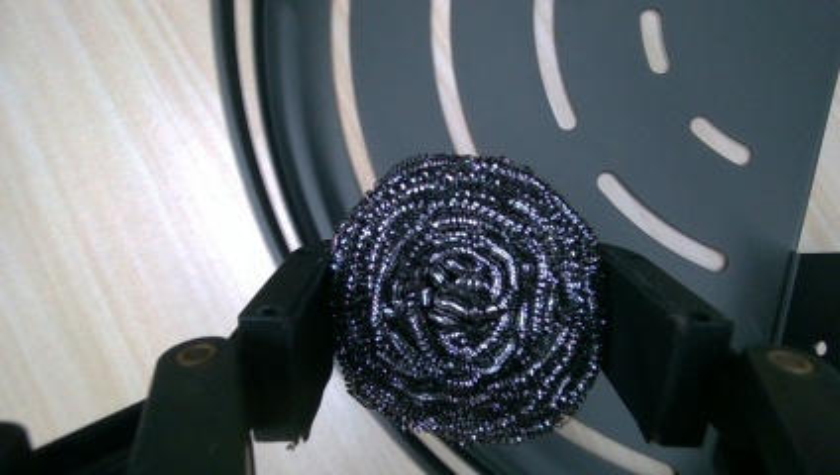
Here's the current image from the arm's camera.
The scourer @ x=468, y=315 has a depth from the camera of 8 centimeters.
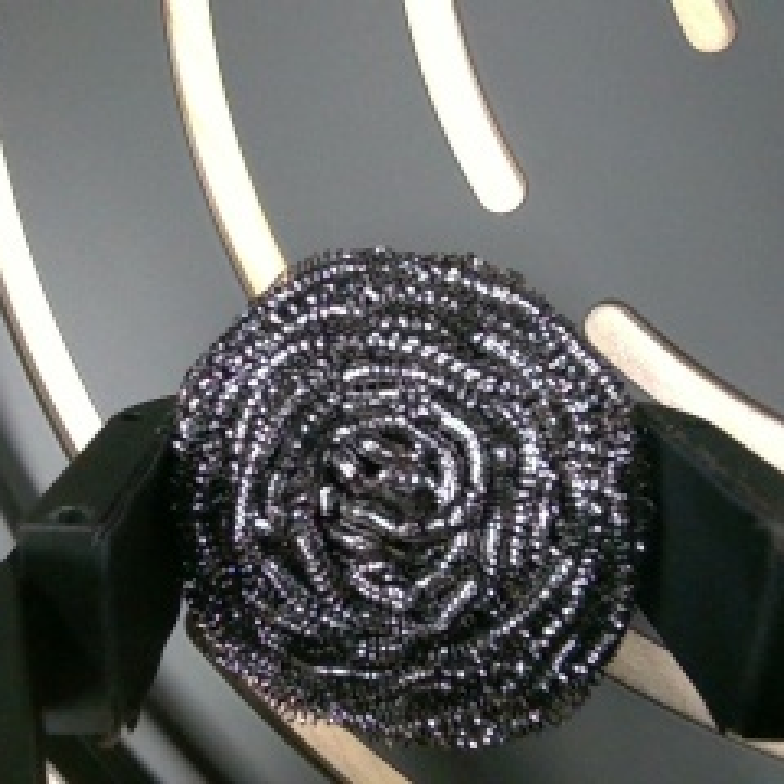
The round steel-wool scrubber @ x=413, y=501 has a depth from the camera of 7 centimeters.
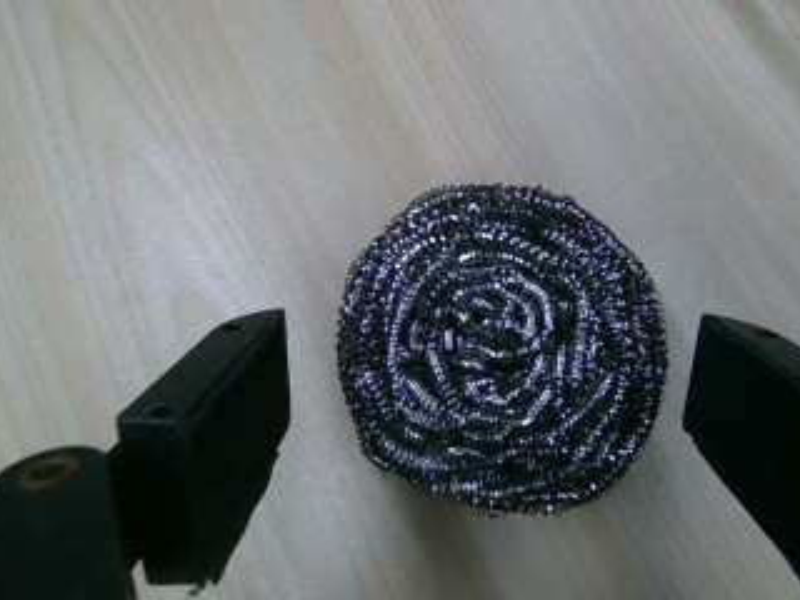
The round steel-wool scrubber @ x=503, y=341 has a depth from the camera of 9 centimeters.
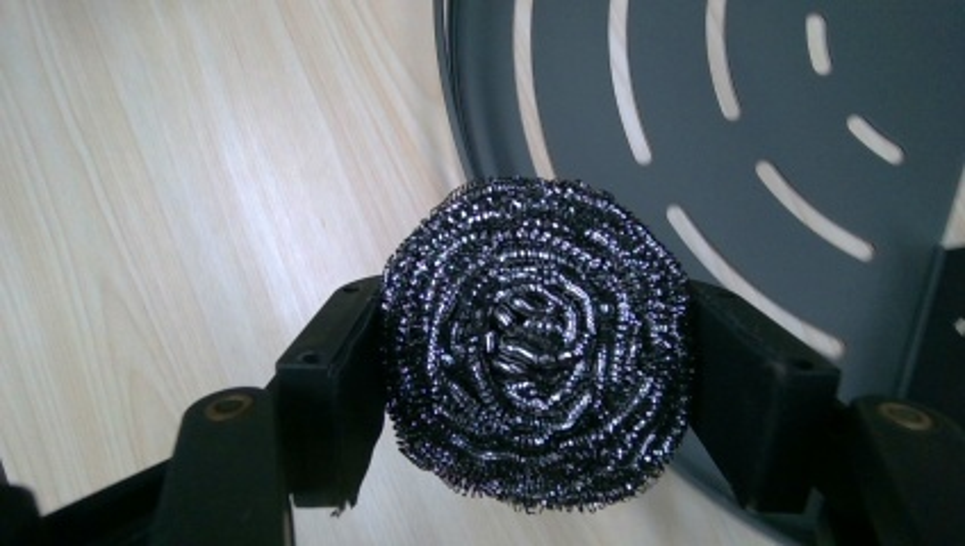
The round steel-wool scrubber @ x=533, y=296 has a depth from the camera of 8 centimeters.
